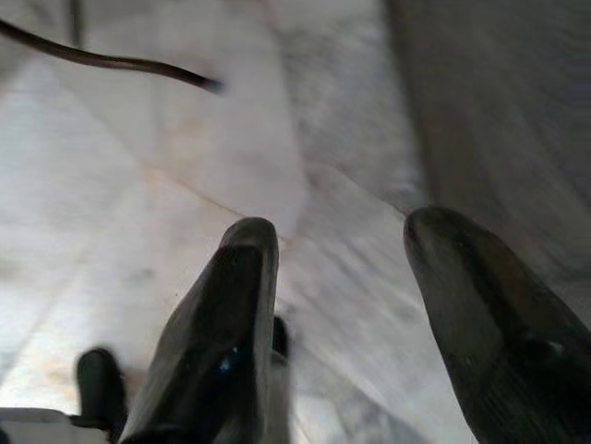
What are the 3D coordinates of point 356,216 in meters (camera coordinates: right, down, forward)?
(0.100, -0.005, 0.688)

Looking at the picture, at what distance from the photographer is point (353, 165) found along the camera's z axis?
27.99 inches

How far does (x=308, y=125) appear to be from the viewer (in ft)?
2.42

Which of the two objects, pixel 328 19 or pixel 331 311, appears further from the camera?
pixel 328 19

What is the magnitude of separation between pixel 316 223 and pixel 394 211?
0.476 feet

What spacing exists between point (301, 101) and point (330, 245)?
0.30m

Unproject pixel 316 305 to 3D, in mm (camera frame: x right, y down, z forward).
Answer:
(25, 150, 662)

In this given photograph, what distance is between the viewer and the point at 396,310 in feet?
2.17

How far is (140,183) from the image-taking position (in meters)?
0.70

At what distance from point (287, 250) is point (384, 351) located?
24.2 centimetres

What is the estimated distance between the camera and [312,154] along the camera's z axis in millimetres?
716

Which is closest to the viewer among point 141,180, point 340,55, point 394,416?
point 394,416

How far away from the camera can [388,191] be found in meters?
0.70

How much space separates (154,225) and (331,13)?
58.8 centimetres

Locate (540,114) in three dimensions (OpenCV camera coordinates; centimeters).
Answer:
(18.9, -8.4, 30.0)

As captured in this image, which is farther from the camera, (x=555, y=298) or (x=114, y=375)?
(x=114, y=375)

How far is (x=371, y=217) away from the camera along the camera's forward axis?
68.7 centimetres

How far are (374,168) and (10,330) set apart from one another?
2.337 ft

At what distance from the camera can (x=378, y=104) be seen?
29.97 inches

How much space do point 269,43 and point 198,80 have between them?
18.7 centimetres

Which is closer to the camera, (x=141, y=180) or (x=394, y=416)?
(x=394, y=416)

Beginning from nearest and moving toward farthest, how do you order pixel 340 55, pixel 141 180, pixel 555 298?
1. pixel 555 298
2. pixel 141 180
3. pixel 340 55

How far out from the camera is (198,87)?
77.4 cm
